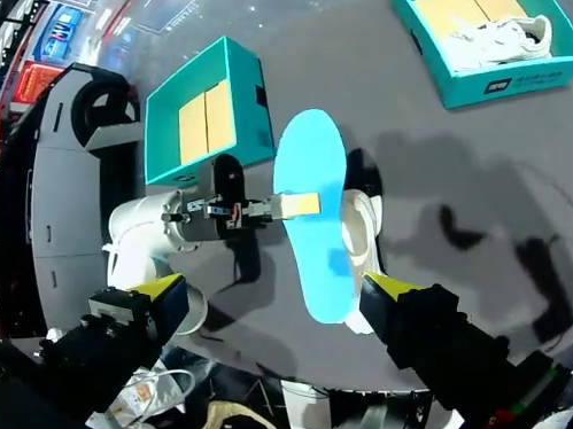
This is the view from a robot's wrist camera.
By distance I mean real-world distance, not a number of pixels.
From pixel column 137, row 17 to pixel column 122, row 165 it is 3.52 m.
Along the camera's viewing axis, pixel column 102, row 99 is 2.03 m out.
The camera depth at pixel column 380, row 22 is 0.40 m.
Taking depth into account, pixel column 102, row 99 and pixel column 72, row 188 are 1.16 m apart.
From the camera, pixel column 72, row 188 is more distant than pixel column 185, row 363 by 0.67 m.
